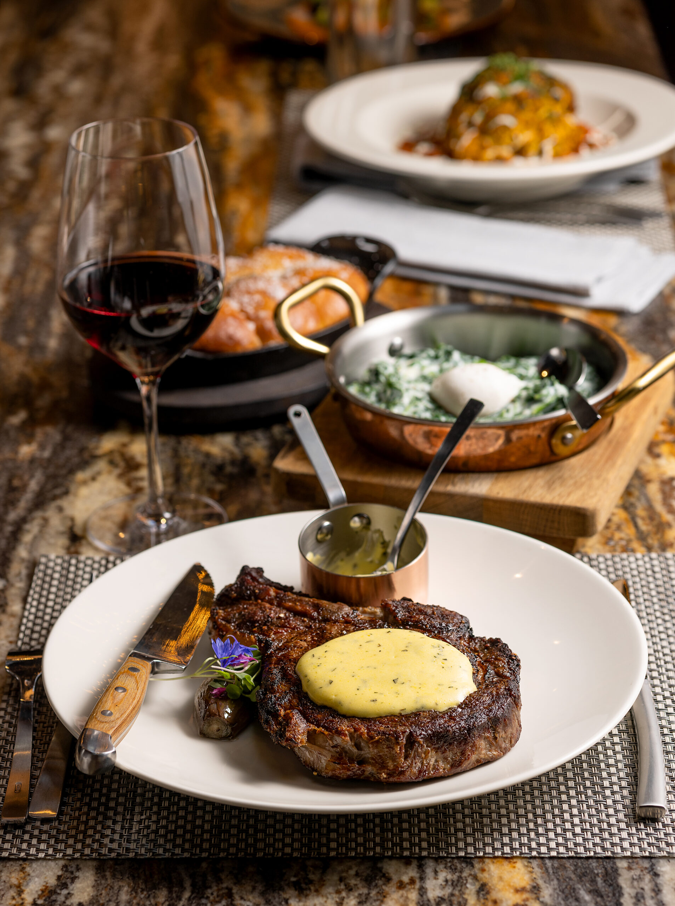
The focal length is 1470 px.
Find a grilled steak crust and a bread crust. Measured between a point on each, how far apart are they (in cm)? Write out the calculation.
Grilled steak crust: pixel (368, 735), depth ~ 63.4 cm
Bread crust: pixel (269, 290), depth ~ 104.6 cm
Difference in the image plane ~ 24.6 cm
Depth difference = 104.6 - 63.4 = 41.2 cm
Straight-line distance = sqrt(difference in the image plane**2 + depth difference**2) = sqrt(24.6**2 + 41.2**2) = 48.0 cm
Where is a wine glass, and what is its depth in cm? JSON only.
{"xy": [140, 288], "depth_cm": 81.7}
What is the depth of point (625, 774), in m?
0.69
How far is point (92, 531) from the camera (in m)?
0.89
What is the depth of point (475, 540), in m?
0.79
